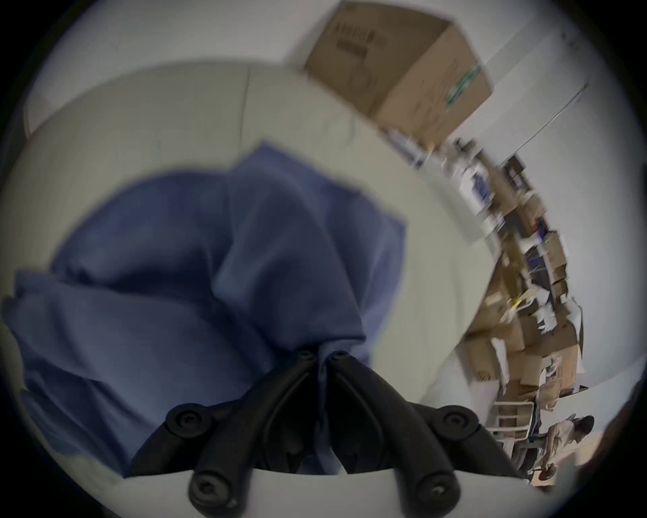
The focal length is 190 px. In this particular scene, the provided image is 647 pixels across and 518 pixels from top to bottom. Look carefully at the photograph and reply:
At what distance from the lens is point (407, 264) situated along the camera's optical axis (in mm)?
242

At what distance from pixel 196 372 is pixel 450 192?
609 millimetres

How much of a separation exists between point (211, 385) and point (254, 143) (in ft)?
0.893

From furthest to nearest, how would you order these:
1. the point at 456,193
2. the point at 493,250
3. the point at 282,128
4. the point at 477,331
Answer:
1. the point at 477,331
2. the point at 493,250
3. the point at 456,193
4. the point at 282,128

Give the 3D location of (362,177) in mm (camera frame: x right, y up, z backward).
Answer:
(62, 133, -287)

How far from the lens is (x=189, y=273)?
121mm

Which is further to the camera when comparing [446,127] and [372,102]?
[446,127]

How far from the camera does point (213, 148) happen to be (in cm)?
18.7

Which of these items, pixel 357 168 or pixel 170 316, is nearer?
pixel 170 316

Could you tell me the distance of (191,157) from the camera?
6.62 inches

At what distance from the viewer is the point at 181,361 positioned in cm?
9.4

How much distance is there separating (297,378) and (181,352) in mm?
90

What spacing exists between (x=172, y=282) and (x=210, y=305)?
3.6 cm

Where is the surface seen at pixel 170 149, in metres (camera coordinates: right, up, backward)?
(-0.188, 0.136, -0.159)

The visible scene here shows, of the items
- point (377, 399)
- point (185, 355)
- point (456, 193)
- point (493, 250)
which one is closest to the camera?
point (377, 399)

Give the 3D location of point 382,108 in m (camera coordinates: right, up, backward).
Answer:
(0.181, 0.469, -0.455)

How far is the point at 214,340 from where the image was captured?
0.111 metres

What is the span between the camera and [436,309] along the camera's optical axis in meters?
0.234

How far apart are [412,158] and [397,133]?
126 mm

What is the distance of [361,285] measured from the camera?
15.6cm

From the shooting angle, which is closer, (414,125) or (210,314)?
(210,314)

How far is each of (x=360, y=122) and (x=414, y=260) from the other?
40.1cm

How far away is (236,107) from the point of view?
24.3 cm
